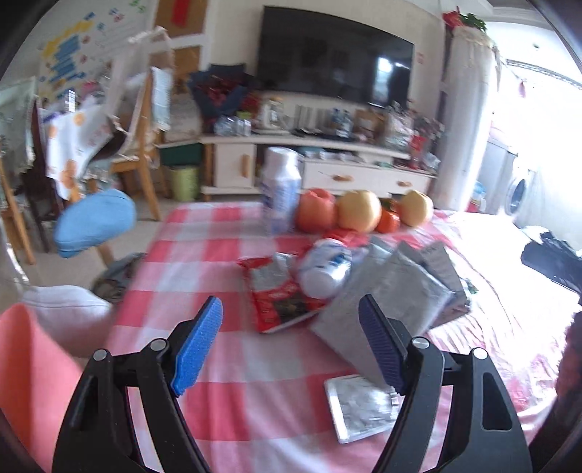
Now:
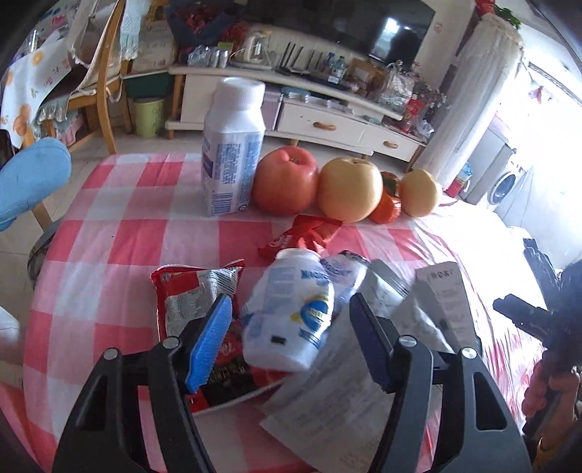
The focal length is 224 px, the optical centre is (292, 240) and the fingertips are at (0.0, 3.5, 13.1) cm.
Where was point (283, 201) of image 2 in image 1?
[315, 222]
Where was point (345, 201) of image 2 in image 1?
[355, 218]
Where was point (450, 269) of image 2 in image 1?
[437, 246]
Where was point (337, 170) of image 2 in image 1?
[347, 199]
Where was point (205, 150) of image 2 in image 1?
[264, 191]
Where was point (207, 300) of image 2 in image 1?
[278, 267]
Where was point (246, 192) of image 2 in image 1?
[292, 218]
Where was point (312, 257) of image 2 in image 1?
[337, 242]
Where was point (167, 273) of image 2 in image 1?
[250, 260]
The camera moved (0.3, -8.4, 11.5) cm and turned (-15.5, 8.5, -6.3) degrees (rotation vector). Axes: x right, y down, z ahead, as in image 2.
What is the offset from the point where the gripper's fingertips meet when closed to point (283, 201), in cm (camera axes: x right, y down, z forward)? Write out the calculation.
In image 1: (315, 222)
Lens distortion: small
Without the rotation = (315, 222) rotated by (15.5, -8.5, 6.3) degrees = (287, 159)
Disparity in y = 159 - 201 = -42 px
Pixels from centre = 159 - 240 = -81 px
Depth = (focal length * move down - pixels from centre * move ahead) / disparity = (224 * (-8.4) - (-81) * 11.5) / (-42) = (-1881.6 - (-931.5)) / (-42) = -950.1 / (-42) = 22.6 cm
Right of the camera = (x - centre x) * depth / focal length = (283 - 292) * 22.6 / 224 = -0.9 cm
Down from the camera = (y - centre y) * depth / focal length = (201 - 240) * 22.6 / 224 = -3.9 cm
Offset = (right, down, depth) - fingertips = (-0.9, -3.9, 22.6) - (0.0, 3.5, 13.1) = (-0.9, -7.4, 9.5) cm
If I closed now, would that point be between the fingertips? no
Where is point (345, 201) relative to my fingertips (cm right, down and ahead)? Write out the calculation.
In image 1: (355, 218)
Lens distortion: small
Without the rotation = (355, 218) rotated by (15.5, -8.5, 6.3) degrees = (328, 161)
Disparity in y = 161 - 201 = -40 px
Pixels from centre = 161 - 240 = -79 px
Depth = (focal length * move down - pixels from centre * move ahead) / disparity = (224 * (-8.4) - (-79) * 11.5) / (-40) = (-1881.6 - (-908.5)) / (-40) = -973.1 / (-40) = 24.3 cm
Right of the camera ≈ 5.9 cm
Down from the camera ≈ -4.4 cm
Offset = (right, down, depth) - fingertips = (5.9, -4.4, 24.3) - (0.0, 3.5, 13.1) = (5.9, -7.9, 11.2) cm
If I closed now, would that point be between the fingertips? no
